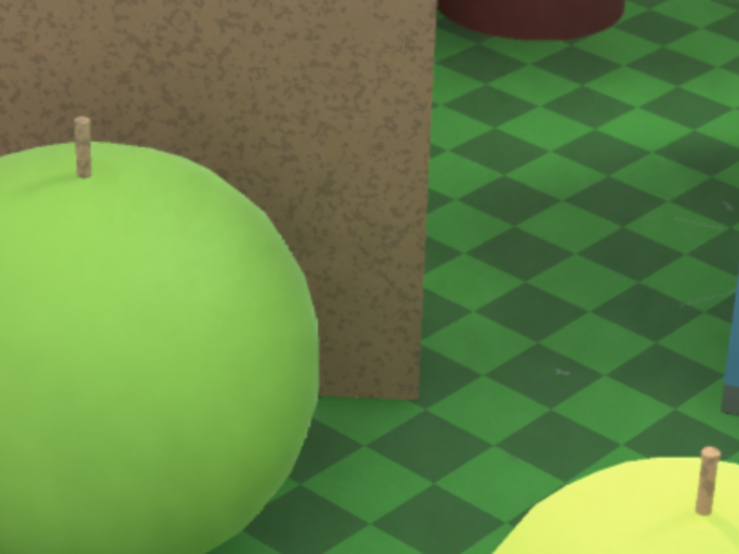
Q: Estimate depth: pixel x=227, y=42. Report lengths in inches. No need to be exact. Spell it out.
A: Sixteen inches.
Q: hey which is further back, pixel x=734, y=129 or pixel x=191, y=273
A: Pixel x=734, y=129.
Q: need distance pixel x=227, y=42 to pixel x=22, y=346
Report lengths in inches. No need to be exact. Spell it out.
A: Three inches.
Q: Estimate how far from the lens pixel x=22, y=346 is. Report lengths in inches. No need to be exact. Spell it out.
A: Fourteen inches.
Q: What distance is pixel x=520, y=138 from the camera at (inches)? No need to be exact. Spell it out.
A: Twenty-two inches.
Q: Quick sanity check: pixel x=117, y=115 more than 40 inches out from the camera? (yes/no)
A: No.
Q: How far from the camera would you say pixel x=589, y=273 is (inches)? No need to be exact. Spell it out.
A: Nineteen inches.
